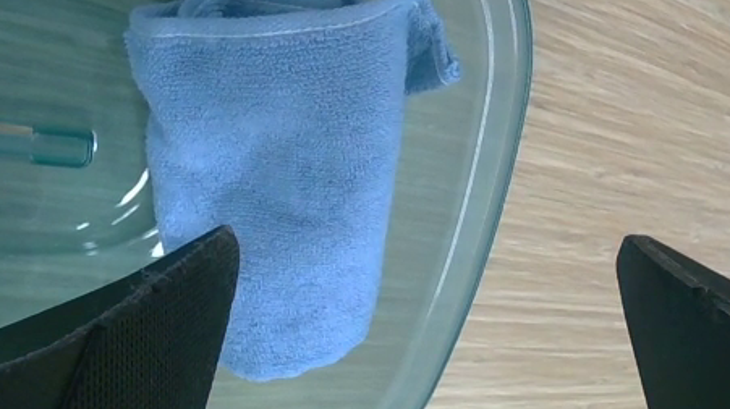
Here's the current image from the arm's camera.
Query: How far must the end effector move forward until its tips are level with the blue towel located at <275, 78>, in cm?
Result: About 6.5 centimetres.
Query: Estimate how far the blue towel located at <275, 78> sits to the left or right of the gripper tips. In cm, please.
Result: Around 4.9 centimetres to the left.
